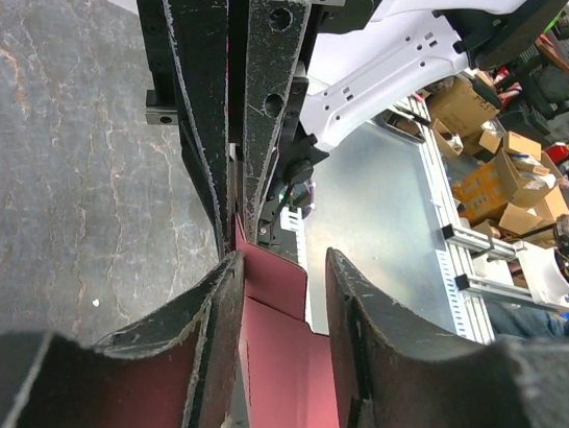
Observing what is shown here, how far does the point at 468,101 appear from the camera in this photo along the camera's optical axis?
8.485ft

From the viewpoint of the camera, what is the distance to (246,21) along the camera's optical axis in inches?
5.72

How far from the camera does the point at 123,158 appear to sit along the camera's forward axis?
1.688 feet

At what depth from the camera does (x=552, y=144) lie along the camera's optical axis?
3.47m

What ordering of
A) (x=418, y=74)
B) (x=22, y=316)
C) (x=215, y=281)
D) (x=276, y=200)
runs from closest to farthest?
(x=215, y=281) → (x=22, y=316) → (x=418, y=74) → (x=276, y=200)

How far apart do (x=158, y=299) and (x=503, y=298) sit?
0.73m

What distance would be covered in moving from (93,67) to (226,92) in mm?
481

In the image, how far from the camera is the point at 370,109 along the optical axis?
469mm

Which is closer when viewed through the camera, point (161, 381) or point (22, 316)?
point (161, 381)

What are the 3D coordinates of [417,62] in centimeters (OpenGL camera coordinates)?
(14.3, 16.3, -43.2)

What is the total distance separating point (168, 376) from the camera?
2.72 inches

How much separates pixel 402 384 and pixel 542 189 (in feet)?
8.82

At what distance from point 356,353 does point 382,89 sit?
41.1 cm

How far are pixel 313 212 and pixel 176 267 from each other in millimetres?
258

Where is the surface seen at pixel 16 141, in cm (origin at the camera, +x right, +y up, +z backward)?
(-29.5, 8.0, -44.7)

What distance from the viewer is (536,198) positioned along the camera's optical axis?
238.2cm

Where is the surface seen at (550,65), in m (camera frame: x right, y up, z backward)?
(2.163, 1.207, -3.234)

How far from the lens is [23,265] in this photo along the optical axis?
40.0 cm

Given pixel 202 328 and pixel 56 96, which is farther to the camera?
pixel 56 96

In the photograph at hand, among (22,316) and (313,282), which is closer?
(22,316)

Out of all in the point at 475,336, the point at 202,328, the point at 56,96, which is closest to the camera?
the point at 202,328

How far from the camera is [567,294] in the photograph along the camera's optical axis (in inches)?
36.90

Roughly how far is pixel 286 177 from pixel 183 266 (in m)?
0.17
